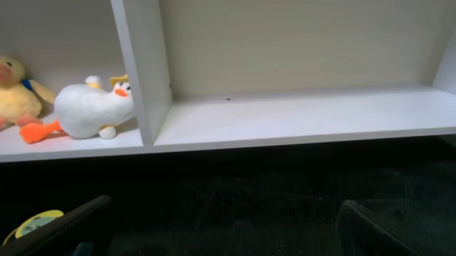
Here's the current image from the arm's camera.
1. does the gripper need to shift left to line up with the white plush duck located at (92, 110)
Yes
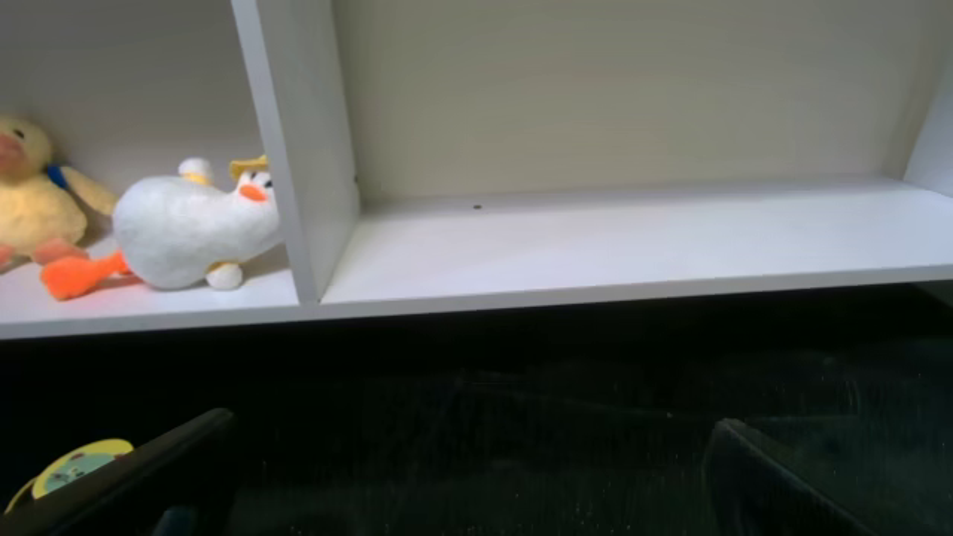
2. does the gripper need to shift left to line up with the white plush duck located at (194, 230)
Yes
